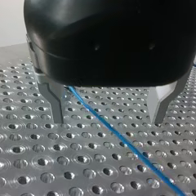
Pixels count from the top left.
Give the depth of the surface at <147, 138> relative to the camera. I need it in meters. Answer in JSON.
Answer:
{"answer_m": 0.224}
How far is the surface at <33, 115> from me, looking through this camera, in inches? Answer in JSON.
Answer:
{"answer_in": 8.3}
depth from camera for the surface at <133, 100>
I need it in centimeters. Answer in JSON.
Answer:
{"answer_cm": 29.6}
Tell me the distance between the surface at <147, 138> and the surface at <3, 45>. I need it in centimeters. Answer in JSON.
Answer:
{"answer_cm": 142.8}
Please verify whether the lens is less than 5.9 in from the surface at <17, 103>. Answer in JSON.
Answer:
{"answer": false}
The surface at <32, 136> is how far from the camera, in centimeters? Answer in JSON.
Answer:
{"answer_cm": 18.6}
